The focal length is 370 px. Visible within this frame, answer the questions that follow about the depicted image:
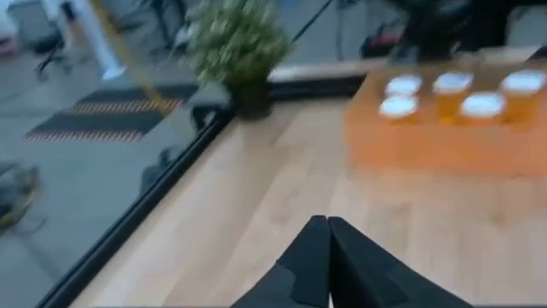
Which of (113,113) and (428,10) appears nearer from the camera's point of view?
(428,10)

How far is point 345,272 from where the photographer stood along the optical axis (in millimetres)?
79

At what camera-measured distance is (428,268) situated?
1.099ft

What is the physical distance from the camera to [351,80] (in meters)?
0.697

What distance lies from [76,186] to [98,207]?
0.386 metres

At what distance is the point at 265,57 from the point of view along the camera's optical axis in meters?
0.583

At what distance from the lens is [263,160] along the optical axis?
566mm

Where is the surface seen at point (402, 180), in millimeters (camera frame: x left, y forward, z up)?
(-160, 450, -33)

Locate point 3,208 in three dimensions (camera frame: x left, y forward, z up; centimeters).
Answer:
(166.4, 234.7, -34.0)

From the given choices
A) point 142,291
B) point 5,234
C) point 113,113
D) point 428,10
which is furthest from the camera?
point 113,113

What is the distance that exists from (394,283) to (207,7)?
0.586 meters

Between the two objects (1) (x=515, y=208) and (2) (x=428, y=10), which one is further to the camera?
(2) (x=428, y=10)

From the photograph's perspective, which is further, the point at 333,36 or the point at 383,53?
the point at 333,36

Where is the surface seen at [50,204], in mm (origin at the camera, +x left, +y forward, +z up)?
(1356, 2303, -308)

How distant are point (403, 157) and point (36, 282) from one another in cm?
188.0

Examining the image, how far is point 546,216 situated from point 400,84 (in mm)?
250

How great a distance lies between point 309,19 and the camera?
3973 millimetres

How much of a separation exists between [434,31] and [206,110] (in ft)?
1.378

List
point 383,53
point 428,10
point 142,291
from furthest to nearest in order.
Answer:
point 383,53 → point 428,10 → point 142,291

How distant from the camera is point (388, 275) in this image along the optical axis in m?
0.067

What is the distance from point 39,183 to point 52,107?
1683 mm

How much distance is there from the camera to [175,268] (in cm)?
41.8

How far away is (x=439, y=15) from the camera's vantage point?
1.796 ft
